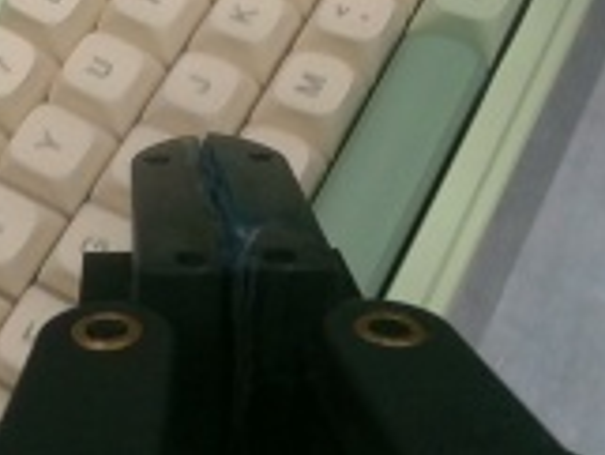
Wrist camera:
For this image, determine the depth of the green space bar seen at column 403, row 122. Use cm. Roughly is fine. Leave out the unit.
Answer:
16
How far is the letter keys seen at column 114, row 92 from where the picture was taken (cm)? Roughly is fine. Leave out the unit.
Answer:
15
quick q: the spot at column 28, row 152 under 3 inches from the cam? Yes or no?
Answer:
no
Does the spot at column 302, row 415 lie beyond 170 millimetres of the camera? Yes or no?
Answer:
no
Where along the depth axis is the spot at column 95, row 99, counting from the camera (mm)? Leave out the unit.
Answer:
153
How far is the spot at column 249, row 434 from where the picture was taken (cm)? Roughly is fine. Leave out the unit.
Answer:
9
